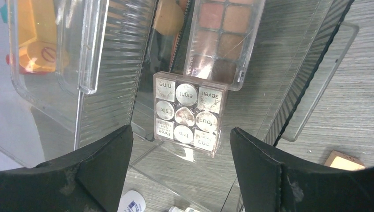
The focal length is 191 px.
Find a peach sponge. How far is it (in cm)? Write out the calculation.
Position in the image: (169, 18)
Opposite edges: (155, 15), (184, 19)
Span in the image = √((184 − 155)² + (19 − 15)²) = 29 px
True span ≈ 2.9 cm
Distance = focal length × true span / span in the image = 191 × 2.9 / 29 = 19.1 cm
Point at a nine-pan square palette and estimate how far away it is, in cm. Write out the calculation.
Position in the image: (187, 113)
Opposite edges: (154, 108), (221, 119)
Span in the image = √((221 − 154)² + (119 − 108)²) = 68 px
True span ≈ 6.2 cm
Distance = focal length × true span / span in the image = 191 × 6.2 / 68 = 17.4 cm
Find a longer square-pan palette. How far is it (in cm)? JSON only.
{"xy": [223, 35], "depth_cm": 15.8}
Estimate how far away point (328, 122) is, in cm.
19.1
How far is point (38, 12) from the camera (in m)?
0.29
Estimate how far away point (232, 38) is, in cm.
15.6
